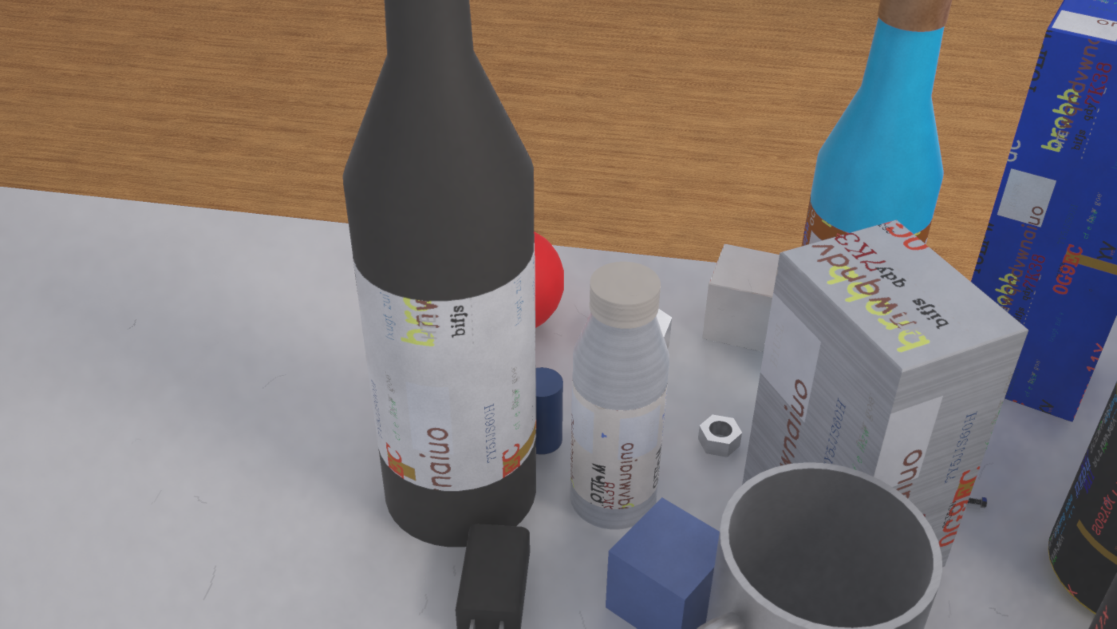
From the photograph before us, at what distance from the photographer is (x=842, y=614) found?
474mm

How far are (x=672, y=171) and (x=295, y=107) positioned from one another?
74.7 centimetres

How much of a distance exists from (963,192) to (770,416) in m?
1.588

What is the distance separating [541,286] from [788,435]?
0.177m

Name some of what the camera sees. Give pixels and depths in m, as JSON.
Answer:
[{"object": "box", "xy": [883, 369], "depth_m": 0.429}, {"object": "nut", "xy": [720, 429], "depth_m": 0.595}]

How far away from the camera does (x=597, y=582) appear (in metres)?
0.522

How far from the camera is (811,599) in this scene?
1.570 ft

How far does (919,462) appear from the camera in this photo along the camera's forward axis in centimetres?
46.3

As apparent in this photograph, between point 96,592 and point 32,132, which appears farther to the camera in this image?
point 32,132

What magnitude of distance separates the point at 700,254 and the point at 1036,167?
1.281 metres

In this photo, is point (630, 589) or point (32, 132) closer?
point (630, 589)

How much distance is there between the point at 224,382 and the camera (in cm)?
62.6

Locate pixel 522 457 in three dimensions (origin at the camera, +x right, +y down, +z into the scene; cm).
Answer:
(-1.7, 6.7, 52.4)

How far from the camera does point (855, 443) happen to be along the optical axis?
0.461 metres

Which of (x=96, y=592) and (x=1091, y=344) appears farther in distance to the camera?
(x=1091, y=344)

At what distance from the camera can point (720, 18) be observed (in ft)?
8.229

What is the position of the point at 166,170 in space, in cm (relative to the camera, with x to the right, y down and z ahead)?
(-69.7, -25.6, 200.3)

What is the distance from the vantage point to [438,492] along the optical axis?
51.4 cm
